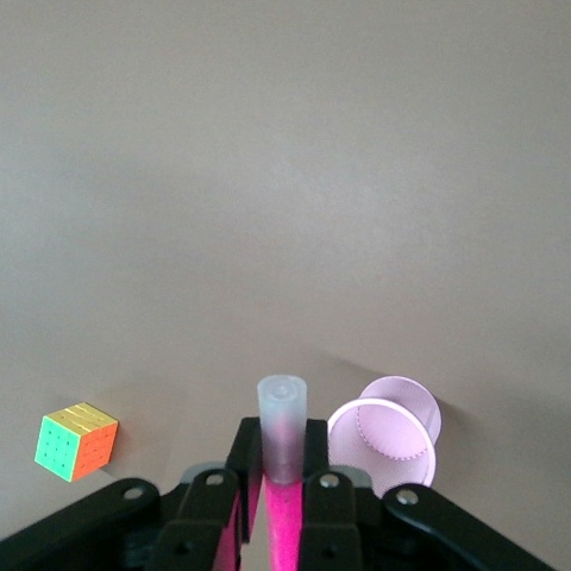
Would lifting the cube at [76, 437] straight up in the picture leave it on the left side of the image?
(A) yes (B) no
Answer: (A) yes
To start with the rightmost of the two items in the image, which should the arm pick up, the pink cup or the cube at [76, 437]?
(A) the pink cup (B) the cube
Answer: (A) the pink cup
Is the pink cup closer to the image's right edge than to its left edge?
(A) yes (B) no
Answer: (A) yes
